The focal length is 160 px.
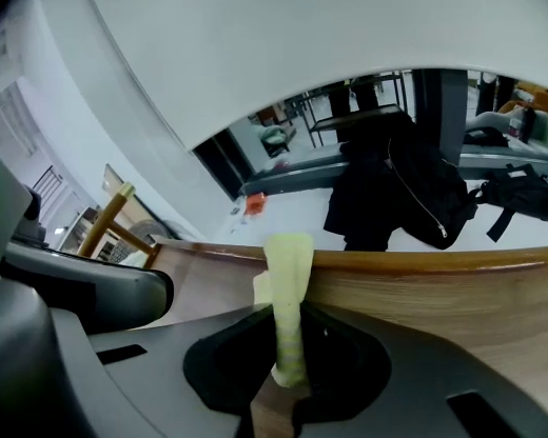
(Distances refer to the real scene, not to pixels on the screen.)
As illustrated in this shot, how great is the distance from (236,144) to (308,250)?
898 mm

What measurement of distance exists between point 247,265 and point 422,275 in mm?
144

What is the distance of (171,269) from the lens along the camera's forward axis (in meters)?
0.229

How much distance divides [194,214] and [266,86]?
22.10 inches

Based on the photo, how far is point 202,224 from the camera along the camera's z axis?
70.9cm

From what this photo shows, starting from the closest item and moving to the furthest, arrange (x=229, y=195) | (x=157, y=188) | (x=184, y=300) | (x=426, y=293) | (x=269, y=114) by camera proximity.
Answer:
(x=426, y=293) → (x=184, y=300) → (x=157, y=188) → (x=229, y=195) → (x=269, y=114)

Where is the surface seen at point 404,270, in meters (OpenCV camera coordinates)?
(0.078, 0.030, 0.075)

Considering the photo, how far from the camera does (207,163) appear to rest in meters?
0.710

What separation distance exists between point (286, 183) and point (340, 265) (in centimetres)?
62.9

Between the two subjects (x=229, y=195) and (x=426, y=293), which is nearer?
(x=426, y=293)

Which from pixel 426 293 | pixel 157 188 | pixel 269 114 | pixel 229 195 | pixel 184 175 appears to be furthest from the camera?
pixel 269 114

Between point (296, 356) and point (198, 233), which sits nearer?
point (296, 356)

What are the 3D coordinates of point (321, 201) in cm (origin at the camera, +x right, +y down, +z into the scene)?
(17.6, -6.5, 57.0)

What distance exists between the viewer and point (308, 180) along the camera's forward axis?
0.635 metres

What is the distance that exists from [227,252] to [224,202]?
693mm

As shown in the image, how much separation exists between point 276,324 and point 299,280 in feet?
0.105

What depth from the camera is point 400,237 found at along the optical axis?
1.105 ft

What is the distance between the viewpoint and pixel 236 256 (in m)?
0.156

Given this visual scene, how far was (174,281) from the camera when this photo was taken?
206mm

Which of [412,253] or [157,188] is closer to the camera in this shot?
[412,253]

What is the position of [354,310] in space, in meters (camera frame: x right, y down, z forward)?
(0.050, 0.058, 0.084)

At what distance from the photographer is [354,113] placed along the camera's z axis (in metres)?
1.005

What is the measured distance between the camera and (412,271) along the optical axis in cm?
7.3
